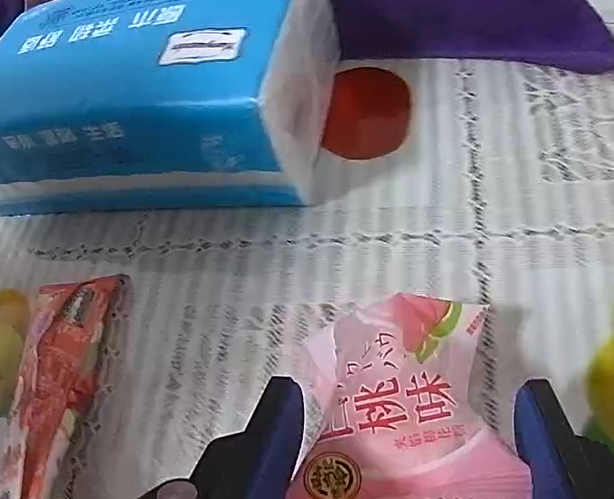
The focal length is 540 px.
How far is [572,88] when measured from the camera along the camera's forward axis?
19.5 centimetres

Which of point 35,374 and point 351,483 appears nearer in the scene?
point 351,483

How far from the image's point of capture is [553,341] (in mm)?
144

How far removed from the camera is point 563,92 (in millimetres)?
194

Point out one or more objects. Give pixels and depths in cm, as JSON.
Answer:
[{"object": "blue tissue pack", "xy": [152, 95], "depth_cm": 15.5}, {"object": "purple towel", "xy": [486, 7], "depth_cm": 19.5}, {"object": "pink peach-flavour snack packet", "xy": [398, 412], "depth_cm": 11.0}]

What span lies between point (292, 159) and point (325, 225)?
2.7cm

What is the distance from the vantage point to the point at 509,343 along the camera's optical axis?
147 mm

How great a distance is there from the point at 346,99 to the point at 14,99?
13.3 centimetres

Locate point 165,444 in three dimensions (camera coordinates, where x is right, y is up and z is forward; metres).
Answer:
(-0.044, -0.058, 0.152)

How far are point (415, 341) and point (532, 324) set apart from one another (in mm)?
44

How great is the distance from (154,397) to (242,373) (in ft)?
0.10

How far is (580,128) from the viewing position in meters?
0.18

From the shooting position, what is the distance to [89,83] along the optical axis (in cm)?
16.6

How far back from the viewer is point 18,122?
17.1cm

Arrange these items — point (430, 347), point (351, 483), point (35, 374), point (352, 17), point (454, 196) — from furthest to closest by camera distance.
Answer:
point (352, 17), point (454, 196), point (35, 374), point (430, 347), point (351, 483)

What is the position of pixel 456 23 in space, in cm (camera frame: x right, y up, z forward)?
(5.9, 9.4, 20.4)

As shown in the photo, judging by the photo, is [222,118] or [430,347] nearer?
[430,347]

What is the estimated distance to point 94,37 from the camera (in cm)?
17.8
